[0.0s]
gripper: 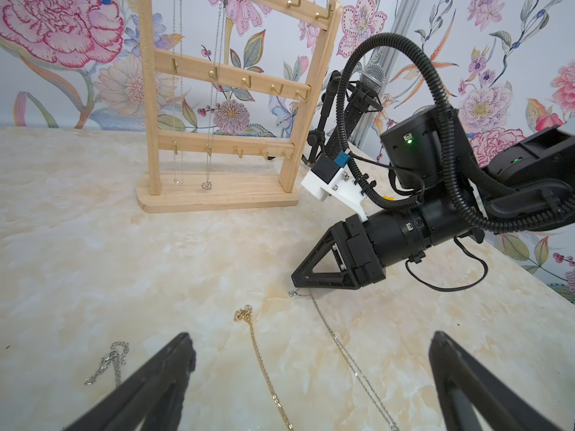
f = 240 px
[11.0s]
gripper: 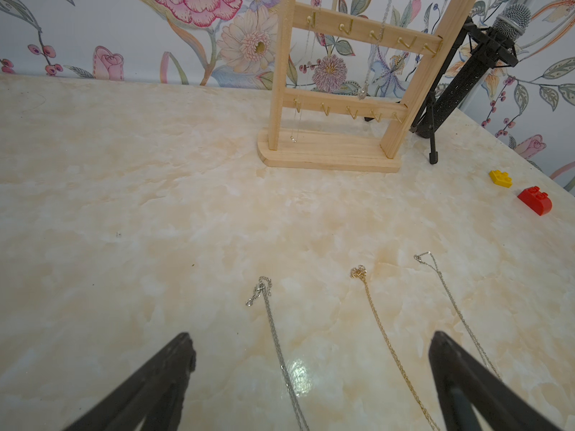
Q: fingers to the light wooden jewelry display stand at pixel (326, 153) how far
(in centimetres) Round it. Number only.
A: 33
